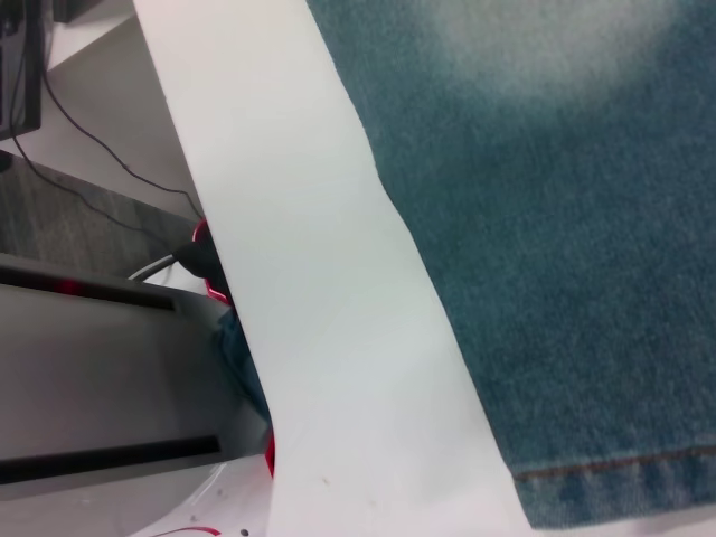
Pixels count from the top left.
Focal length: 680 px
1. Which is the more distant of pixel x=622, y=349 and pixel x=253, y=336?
Pixel x=253, y=336.
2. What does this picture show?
A piece of blue denim, stitched along one edge, lies on a white surface, with grey furniture and cables visible to the left.
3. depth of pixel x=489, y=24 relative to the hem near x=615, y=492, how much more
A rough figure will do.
4 cm.
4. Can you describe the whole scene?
Blue denim with a faded patch and a stitched hem lies on a white surface on the right. Beyond the edge of that surface, on the left, there are grey cabinet-like panels with dark slots, thin dark cables and a few red items. A dark grey floor is also partly visible.
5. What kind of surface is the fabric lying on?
A smooth white surface
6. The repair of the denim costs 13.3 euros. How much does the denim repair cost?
The repair costs 13.3 euros.
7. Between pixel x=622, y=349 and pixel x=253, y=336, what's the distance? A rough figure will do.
13 cm.
